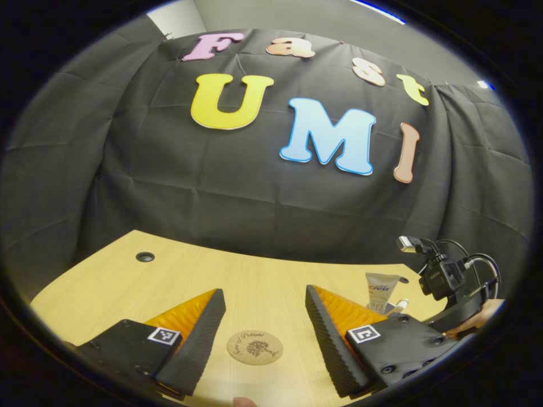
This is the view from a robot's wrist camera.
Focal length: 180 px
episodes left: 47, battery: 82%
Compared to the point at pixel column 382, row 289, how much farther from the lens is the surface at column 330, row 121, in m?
Estimated 0.481 meters.
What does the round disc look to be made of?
It looks like cork or brown cardboard.
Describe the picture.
A fisheye view shows an open gripper over a light wooden table with a round brown disc between its fingers, and colourful letters hang on a black curtain behind.
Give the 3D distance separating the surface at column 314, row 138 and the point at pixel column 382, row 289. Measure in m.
My estimate is 0.686 meters.
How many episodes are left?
There are 47 episodes left.
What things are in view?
There are two gripper fingers, a round brown coaster-like disc, a grey tube, a black device with cables, a table, and colourful letters on a black curtain.
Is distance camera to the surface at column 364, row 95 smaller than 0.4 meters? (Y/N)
N
